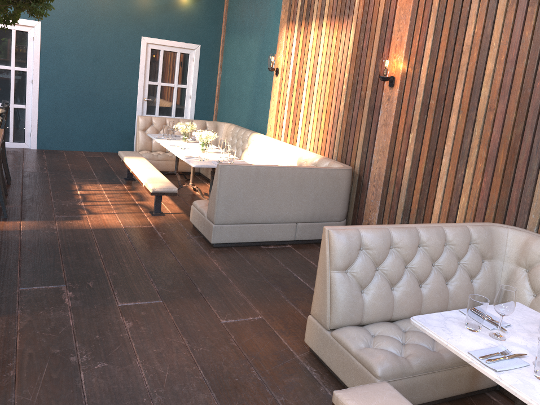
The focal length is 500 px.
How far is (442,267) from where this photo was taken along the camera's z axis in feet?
11.3

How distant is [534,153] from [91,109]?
7636 mm

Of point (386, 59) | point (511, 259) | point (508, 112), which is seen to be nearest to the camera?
point (511, 259)

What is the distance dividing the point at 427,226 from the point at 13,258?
3.33m

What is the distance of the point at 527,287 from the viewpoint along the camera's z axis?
11.5 ft

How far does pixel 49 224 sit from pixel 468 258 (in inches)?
157

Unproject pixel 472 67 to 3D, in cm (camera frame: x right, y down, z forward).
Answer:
(174, -116, 422)

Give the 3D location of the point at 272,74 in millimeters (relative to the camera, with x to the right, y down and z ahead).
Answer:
(45, -2026, 7811)

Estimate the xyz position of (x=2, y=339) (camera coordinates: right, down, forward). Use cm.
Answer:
(-161, 82, 307)

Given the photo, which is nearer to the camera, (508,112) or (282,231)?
(508,112)

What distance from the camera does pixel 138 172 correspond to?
6222 mm

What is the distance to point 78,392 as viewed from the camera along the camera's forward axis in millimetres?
2680

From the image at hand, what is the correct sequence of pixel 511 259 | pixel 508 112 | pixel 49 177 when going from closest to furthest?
pixel 511 259 → pixel 508 112 → pixel 49 177

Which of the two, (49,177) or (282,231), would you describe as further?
(49,177)

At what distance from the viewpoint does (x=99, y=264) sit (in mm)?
4317

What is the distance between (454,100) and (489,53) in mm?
502

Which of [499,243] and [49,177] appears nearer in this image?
[499,243]

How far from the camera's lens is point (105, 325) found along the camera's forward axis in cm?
336

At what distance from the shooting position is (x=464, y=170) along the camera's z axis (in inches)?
171

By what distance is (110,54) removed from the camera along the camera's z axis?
8.98 meters

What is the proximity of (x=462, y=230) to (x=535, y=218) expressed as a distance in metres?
0.65

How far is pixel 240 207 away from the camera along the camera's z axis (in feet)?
16.5

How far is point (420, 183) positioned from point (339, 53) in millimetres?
2119
